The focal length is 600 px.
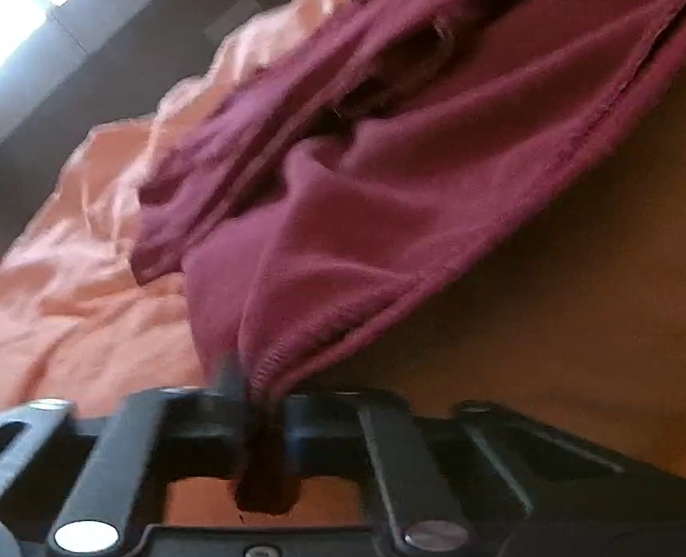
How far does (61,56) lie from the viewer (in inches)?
60.58

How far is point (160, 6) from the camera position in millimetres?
2004

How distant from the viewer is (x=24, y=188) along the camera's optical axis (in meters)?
2.086

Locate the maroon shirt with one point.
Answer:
(480,117)

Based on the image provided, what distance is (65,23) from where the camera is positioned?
1.504 meters

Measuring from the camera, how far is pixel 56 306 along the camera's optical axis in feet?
1.639

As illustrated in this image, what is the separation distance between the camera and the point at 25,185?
2083 millimetres

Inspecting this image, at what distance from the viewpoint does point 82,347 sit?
0.247m

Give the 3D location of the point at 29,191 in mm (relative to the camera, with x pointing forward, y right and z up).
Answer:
(2099, -1228, 327)

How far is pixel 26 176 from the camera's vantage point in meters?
2.072

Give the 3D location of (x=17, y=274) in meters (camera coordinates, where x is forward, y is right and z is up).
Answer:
(0.661, -0.400, -0.002)
